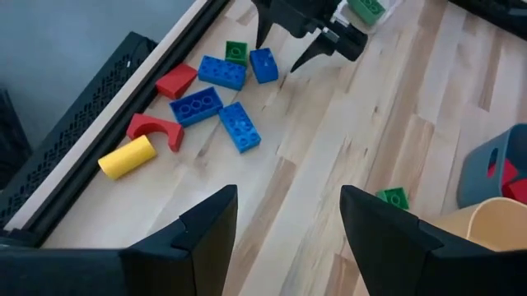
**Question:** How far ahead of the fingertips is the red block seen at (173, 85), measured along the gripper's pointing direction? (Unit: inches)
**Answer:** 10.7 inches

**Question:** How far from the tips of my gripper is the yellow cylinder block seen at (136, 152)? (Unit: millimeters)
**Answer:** 268 millimeters

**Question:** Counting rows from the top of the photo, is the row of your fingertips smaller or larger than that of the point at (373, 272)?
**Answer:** smaller

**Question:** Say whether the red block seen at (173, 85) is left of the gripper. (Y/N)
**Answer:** Y

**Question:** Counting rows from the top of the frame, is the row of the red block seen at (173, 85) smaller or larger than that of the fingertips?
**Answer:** smaller

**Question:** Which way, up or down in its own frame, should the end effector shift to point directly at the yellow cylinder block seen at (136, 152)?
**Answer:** down

